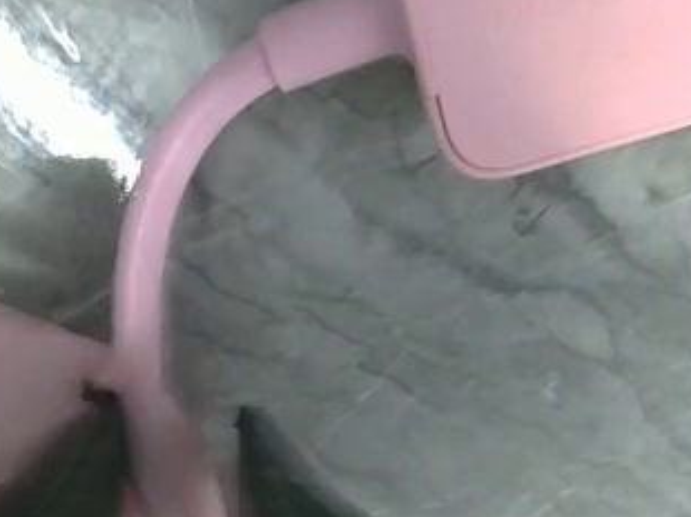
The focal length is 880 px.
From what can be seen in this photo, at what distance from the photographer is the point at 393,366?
6.12 inches

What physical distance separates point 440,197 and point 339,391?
40 mm

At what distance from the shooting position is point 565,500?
0.17m

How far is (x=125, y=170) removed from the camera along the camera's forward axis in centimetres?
13.8

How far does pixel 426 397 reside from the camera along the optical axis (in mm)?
159

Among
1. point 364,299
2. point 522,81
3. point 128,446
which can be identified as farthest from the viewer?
point 364,299

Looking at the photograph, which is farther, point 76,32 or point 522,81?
point 76,32

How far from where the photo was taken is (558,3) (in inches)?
4.05

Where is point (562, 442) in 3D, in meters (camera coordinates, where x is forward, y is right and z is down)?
(0.164, 0.039, 0.034)

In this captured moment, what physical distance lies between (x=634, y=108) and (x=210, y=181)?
0.208ft

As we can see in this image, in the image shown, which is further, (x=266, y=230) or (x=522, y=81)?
(x=266, y=230)

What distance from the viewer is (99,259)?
14.4 cm

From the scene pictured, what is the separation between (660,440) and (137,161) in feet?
0.34

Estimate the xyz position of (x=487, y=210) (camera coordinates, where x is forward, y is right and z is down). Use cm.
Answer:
(14.5, 2.2, -0.7)

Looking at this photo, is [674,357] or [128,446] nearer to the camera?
[128,446]

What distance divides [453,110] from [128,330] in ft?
0.18

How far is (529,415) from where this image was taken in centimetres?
16.1

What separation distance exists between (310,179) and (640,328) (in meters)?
0.06

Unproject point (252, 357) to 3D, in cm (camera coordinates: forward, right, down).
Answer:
(15.4, -1.7, 1.8)

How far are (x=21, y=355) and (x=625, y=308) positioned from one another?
0.10 m

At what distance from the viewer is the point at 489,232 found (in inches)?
5.76

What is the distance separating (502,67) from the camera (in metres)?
0.11

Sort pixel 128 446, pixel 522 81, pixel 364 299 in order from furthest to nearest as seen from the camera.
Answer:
pixel 364 299 > pixel 128 446 > pixel 522 81
